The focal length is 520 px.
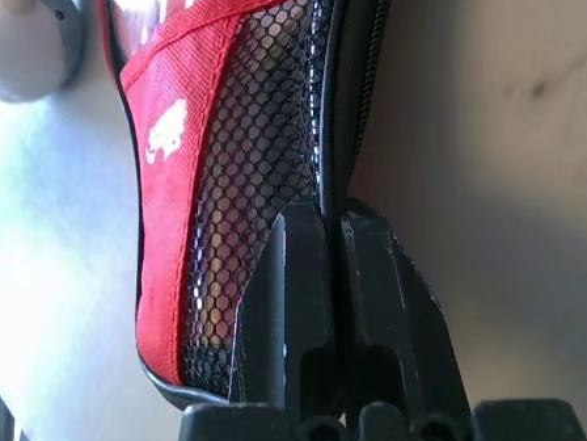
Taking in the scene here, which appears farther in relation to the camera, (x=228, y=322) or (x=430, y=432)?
(x=228, y=322)

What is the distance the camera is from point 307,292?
8.9 cm

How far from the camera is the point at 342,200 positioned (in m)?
0.12

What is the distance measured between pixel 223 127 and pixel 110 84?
0.463 ft

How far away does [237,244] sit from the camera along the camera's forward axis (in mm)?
135

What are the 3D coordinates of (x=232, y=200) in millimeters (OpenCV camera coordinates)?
(-16, -5, 137)

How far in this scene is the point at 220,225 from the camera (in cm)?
13.8

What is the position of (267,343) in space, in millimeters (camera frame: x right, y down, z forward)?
(-4, 20, 84)

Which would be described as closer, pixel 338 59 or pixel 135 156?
pixel 338 59

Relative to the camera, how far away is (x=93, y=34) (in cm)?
26.7

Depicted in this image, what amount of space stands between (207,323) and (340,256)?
0.05 meters

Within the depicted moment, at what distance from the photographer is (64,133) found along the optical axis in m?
0.28

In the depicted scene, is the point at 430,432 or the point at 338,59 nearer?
the point at 430,432

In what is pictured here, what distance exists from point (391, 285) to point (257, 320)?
0.079ft

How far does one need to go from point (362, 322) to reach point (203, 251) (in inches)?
2.62

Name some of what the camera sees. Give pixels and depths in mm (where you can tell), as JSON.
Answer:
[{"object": "fluffy white ball", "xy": [9, 21], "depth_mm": 241}, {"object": "black mesh pocket", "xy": [252, 134]}]

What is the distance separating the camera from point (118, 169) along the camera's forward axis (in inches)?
9.57

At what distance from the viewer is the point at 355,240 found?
102 millimetres
